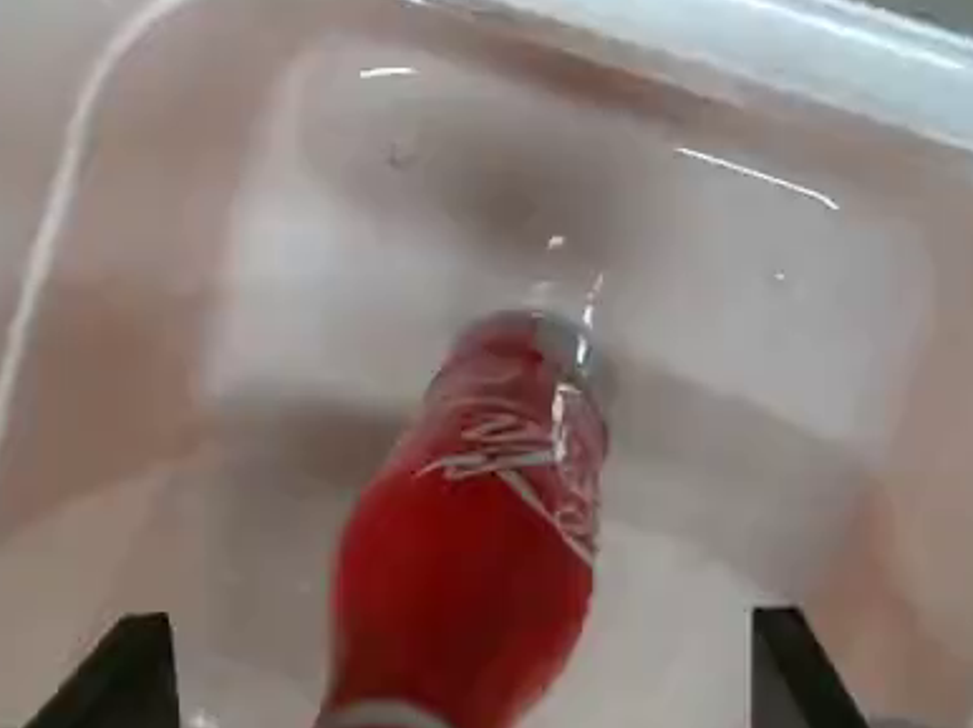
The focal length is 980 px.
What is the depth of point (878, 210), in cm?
27.1
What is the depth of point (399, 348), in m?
0.302
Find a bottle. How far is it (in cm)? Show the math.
Location: (462, 583)
Edge pixels: (336, 575), (574, 641)
Size in pixels = √((574 - 336)² + (641 - 575)²) = 247 px
True size ≈ 4.5 cm
Depth = focal length · true size / size in pixels = 980 · 4.5 / 247 = 17.9 cm
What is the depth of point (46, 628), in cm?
25.4
